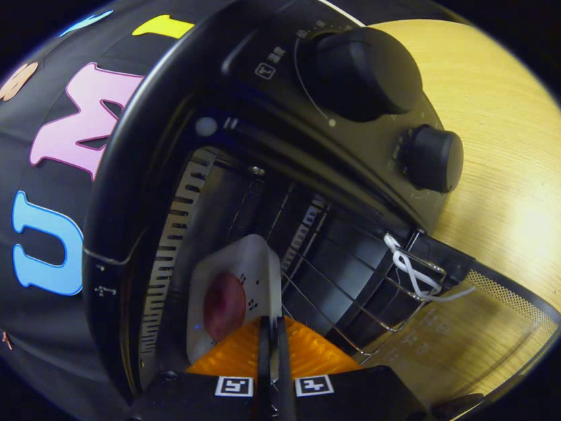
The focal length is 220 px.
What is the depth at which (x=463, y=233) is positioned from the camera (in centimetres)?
12.9

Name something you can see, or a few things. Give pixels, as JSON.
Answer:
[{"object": "white cord", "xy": [412, 269]}, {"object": "toaster oven", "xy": [215, 144]}, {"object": "wooden tabletop", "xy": [512, 144]}, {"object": "slotted side wall", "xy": [171, 247]}, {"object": "white plate", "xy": [250, 263]}]

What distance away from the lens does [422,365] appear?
0.104 metres

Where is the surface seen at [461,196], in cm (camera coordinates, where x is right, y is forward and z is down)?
(15.0, 13.8, -1.7)

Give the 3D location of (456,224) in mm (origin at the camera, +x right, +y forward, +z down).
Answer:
(142, 136, 8)

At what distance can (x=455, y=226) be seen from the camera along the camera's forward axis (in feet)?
0.447

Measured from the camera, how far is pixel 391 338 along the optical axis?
13.9 cm

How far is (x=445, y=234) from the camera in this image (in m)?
0.142

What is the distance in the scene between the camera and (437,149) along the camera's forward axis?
79 mm

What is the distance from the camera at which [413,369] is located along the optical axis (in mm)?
107

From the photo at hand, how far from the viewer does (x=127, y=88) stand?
0.403 meters
